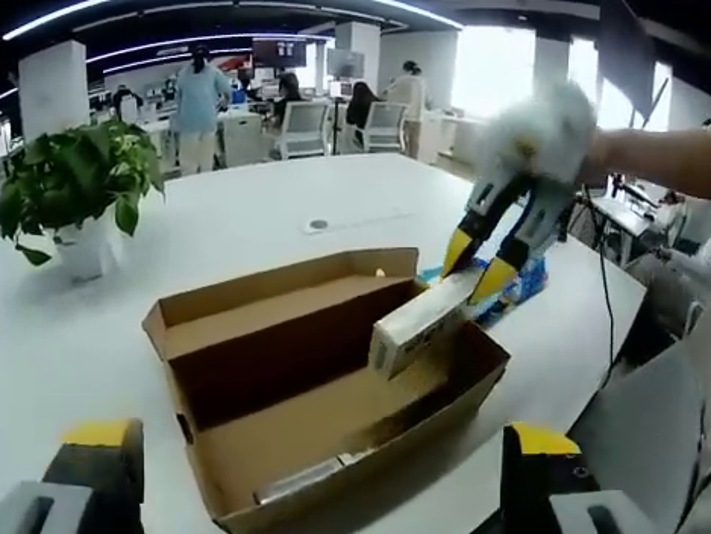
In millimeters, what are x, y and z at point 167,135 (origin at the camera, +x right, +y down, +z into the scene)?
(-1827, -1334, 2581)

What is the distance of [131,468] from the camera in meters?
0.061

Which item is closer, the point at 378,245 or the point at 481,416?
the point at 481,416

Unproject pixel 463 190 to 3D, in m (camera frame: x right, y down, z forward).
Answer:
(0.365, -0.257, 1.015)

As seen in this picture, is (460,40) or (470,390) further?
(460,40)

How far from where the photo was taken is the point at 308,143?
268.0cm

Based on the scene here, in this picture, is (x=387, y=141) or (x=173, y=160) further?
(x=387, y=141)

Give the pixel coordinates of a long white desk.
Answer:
[6, 339]

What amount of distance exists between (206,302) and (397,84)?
12.071ft

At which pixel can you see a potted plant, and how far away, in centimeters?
(75, 193), 33.9 centimeters

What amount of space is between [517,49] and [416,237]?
4778 mm

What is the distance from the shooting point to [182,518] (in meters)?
0.187

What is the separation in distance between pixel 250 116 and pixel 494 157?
3.022 metres

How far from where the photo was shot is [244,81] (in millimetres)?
5221

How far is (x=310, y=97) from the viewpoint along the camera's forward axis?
2.670m

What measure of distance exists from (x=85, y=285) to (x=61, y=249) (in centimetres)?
8.7

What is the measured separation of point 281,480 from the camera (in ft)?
0.783

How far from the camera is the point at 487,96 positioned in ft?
13.340

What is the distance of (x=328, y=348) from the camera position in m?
0.345
